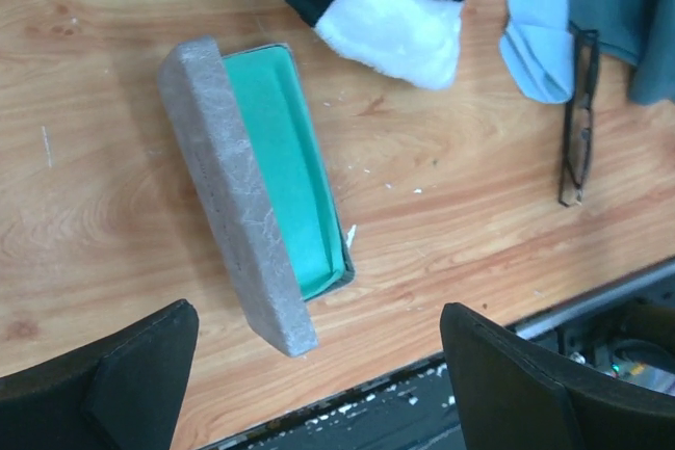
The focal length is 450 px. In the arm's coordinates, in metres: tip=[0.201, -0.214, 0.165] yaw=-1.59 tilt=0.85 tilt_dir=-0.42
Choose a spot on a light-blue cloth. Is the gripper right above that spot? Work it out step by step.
Light-blue cloth: pixel (536, 44)
Going straight down, the gripper lands at: (254, 273)
Gap right in the picture ≈ 0.242 m
Gap up in the picture ≈ 0.163 m
Picture right, in the arm's axes = (cos(yaw), sin(yaw)) = (cos(-1.59), sin(-1.59)) = (-0.019, -1.000)
Picture up, in the arm's axes = (-sin(yaw), cos(yaw)) = (1.000, -0.019)
Move = gap right × picture right + gap up × picture up = 0.242 × (-0.019, -1.000) + 0.163 × (1.000, -0.019) = (0.158, -0.245) m
Goal = tip + move = (0.201, -0.214) + (0.158, -0.245) = (0.359, -0.459) m
Length of the move = √(0.158² + (-0.245)²) = 0.292 m
Lined up (within 0.02 m)? 0.292 ≥ 0.02, so no
